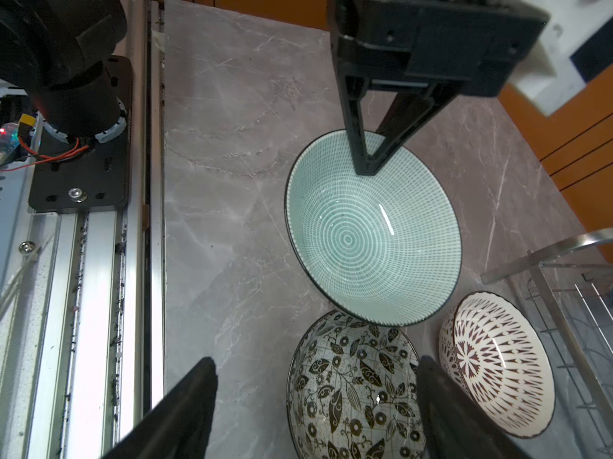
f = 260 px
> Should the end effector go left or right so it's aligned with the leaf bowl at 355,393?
Pretty sure it's right.
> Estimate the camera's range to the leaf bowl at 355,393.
I'd estimate 235 mm.
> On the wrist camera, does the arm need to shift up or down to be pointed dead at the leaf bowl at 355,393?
That's a move down.
